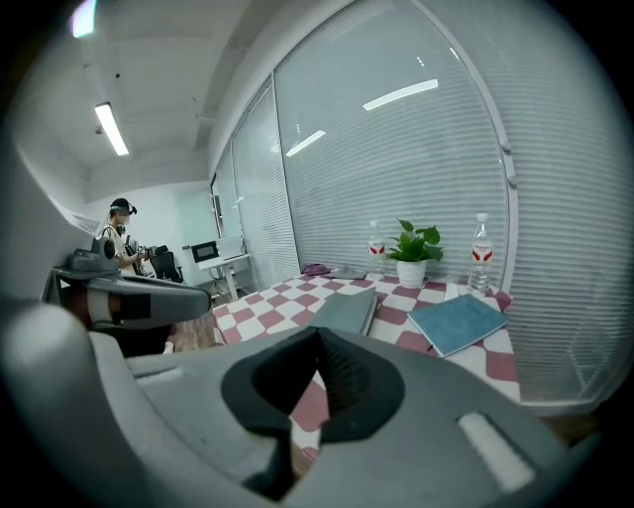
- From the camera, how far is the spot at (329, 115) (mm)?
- roughly 620 millimetres
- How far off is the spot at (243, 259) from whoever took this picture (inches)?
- roughly 82.8 inches
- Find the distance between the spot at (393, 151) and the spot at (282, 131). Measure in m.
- roughly 0.817 metres
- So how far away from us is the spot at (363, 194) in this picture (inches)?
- roughly 24.8 inches
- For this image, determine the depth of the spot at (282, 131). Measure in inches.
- roughly 34.8 inches
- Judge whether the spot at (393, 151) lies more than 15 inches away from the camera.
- yes
